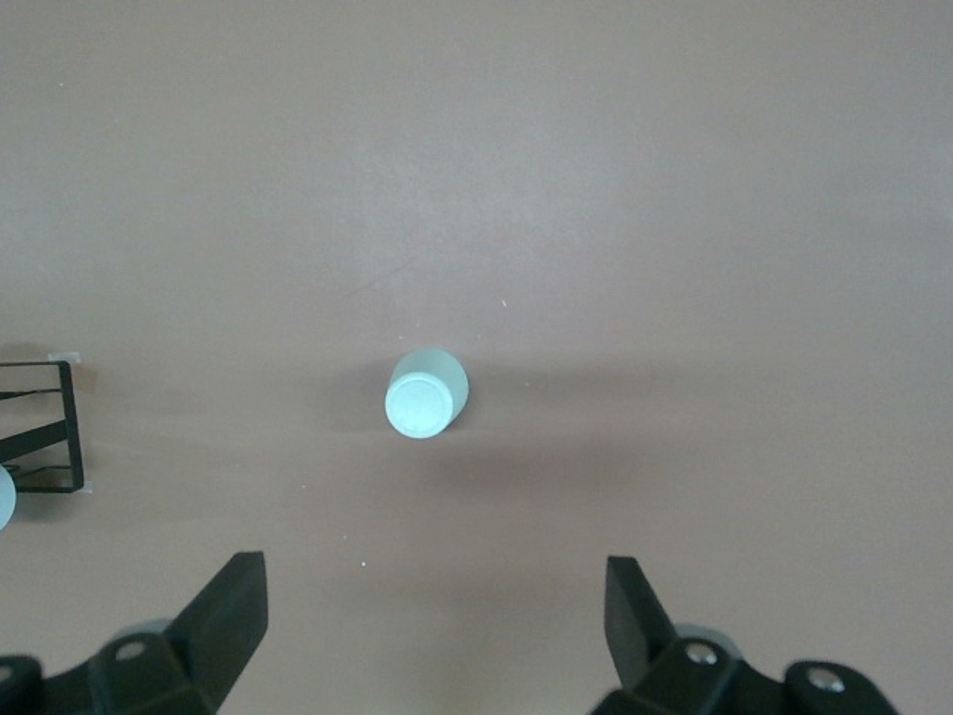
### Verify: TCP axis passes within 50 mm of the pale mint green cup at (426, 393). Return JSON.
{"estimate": true}

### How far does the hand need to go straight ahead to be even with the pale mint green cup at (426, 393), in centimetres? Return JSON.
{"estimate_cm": 30.9}

